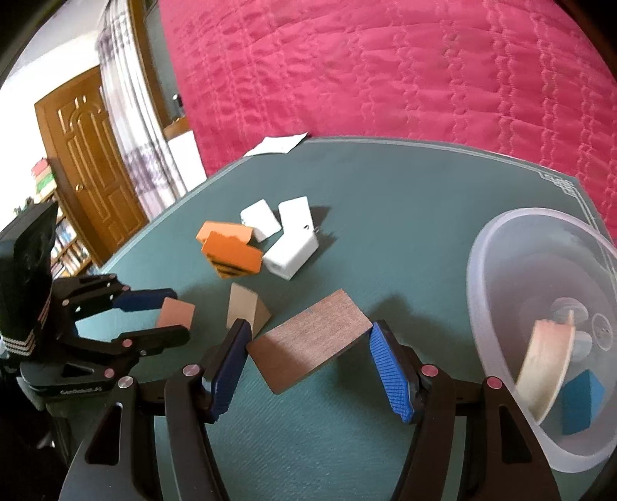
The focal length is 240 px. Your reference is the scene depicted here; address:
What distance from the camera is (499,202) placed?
0.215m

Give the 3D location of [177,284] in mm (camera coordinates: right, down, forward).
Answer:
(-149, 26, 239)

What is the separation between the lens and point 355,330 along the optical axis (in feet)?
0.346

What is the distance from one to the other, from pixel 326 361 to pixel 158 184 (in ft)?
7.244

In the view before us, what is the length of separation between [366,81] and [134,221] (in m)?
2.470

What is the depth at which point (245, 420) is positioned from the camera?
12.2 centimetres

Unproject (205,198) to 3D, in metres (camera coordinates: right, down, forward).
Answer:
(-0.197, -0.118, 0.409)

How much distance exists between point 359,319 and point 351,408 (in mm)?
58

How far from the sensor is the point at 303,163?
41.0cm

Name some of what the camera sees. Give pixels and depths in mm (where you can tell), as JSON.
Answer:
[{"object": "tape roll", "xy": [544, 366]}, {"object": "clear plastic bowl", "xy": [501, 247]}, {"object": "flat brown wooden block", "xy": [309, 341], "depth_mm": 103}, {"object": "blue block", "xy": [579, 401]}]

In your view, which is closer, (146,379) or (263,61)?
(146,379)

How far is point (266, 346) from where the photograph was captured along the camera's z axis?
10.2 cm

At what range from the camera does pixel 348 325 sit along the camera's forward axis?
0.107 meters

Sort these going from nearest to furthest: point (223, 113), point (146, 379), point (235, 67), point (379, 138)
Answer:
point (146, 379) → point (379, 138) → point (235, 67) → point (223, 113)

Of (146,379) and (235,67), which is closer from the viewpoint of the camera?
(146,379)

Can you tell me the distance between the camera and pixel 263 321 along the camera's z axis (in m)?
0.174

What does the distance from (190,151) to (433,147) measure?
5.340ft

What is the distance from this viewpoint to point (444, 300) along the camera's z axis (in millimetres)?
152
